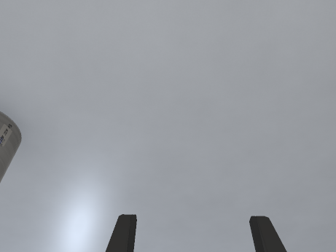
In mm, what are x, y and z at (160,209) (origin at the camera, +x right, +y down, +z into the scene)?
(-9, 91, 321)

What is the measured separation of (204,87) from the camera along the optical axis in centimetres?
21.9

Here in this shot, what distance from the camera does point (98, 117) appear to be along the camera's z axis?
237 mm

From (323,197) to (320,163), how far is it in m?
0.058

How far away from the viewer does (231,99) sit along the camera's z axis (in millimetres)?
226

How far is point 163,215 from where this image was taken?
330 millimetres

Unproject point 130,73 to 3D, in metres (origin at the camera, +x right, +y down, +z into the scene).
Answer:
(-0.027, -0.037, 0.211)

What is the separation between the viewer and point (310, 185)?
297 millimetres

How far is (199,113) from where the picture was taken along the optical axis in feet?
0.772

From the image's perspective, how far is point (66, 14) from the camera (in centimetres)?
18.3

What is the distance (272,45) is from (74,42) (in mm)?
131

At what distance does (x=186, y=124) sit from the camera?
24.2 centimetres

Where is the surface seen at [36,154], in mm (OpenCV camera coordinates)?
(-118, 26, 264)

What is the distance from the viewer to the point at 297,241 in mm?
370
